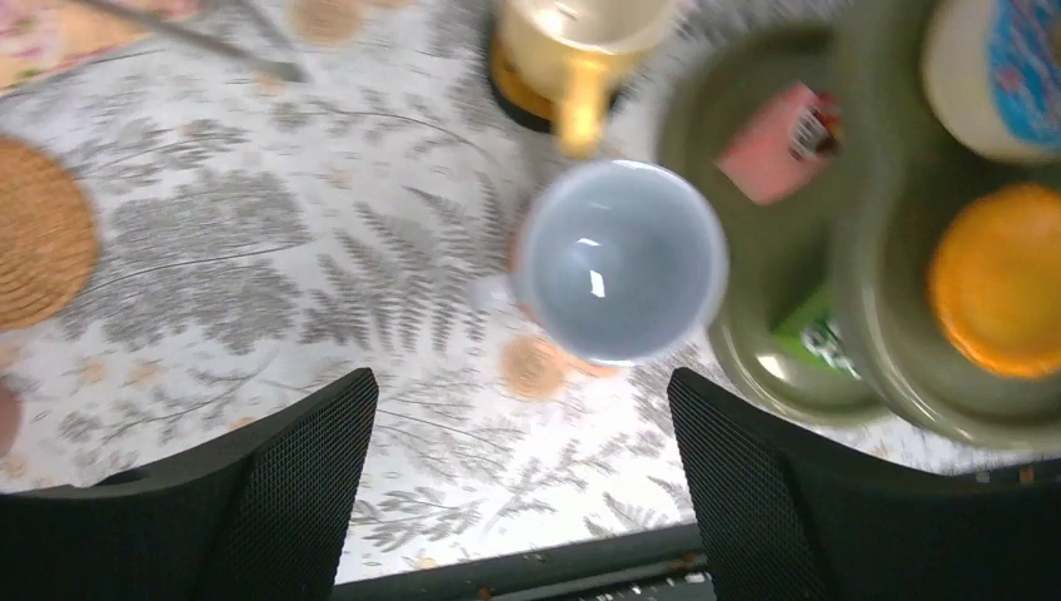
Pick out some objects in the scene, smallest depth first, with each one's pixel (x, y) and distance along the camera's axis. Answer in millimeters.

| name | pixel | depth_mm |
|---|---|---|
| white blue container | [991, 69] | 171 |
| orange lid | [995, 277] | 188 |
| green tray | [910, 178] | 195 |
| yellow mug | [573, 54] | 220 |
| round woven coaster | [49, 242] | 290 |
| green candy wrapper | [811, 336] | 305 |
| light blue cup | [619, 262] | 305 |
| metal utensil | [285, 71] | 307 |
| round woven coaster | [532, 367] | 328 |
| green tray | [778, 251] | 334 |

